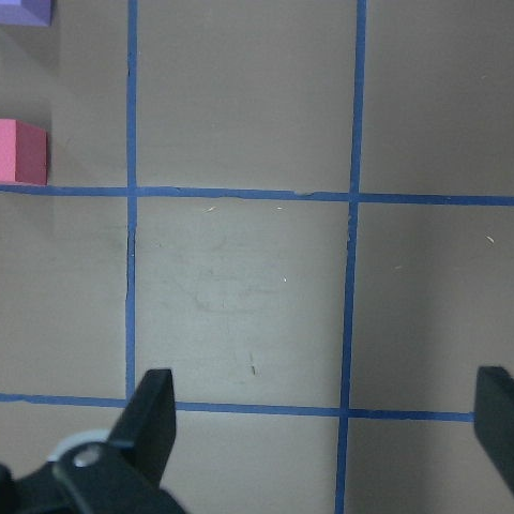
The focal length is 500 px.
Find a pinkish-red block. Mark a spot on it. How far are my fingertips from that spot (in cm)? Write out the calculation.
Where the fingertips would meet: at (324, 376), depth ≈ 15.9 cm
Pinkish-red block: at (0, 150), depth ≈ 48.1 cm
Ahead = object depth - fingertip depth = 48.1 - 15.9 = 32.2 cm
Right of the fingertips ≈ -28.9 cm
Down from the fingertips ≈ -14.0 cm
Distance = sqrt(ahead^2 + right^2 + down^2) = sqrt(32.2^2 + (-28.9)^2 + (-14.0)^2) = 45.5 cm
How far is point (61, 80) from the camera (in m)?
0.531
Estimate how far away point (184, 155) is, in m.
0.535
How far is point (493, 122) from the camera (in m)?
0.523
